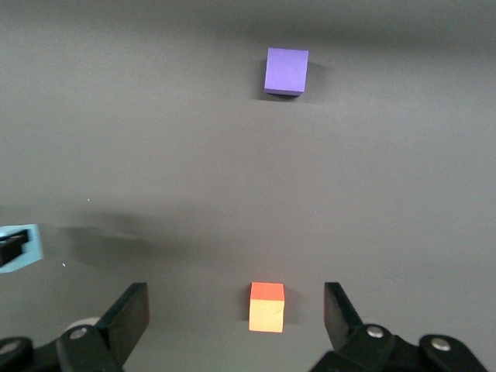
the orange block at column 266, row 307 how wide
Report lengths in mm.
62mm
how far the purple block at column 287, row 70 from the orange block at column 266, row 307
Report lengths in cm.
40.1cm
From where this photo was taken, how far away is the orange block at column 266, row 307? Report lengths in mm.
534mm
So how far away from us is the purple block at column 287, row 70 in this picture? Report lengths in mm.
461mm
